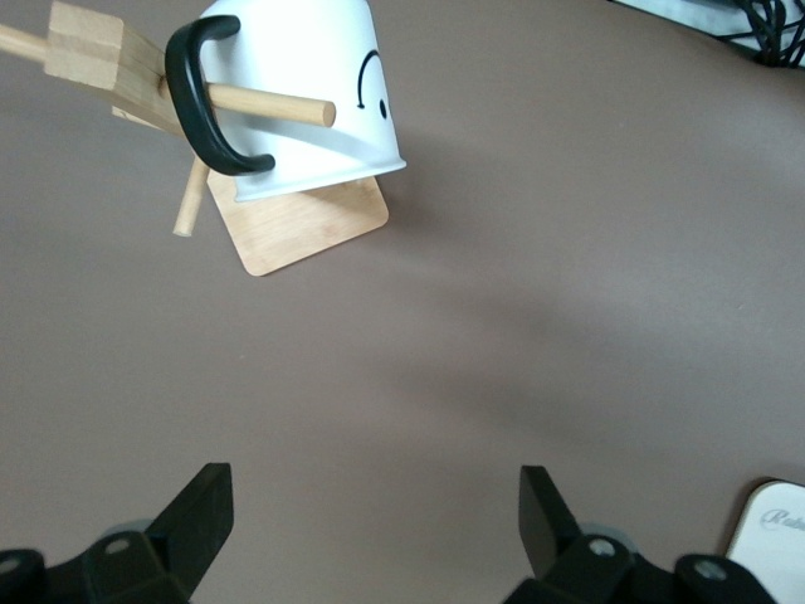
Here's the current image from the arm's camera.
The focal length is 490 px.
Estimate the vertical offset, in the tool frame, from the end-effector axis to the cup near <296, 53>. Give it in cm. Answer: It's 16.6 cm up in the gripper's frame.
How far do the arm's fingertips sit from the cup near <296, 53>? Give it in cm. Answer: I'd put it at 18.0 cm.
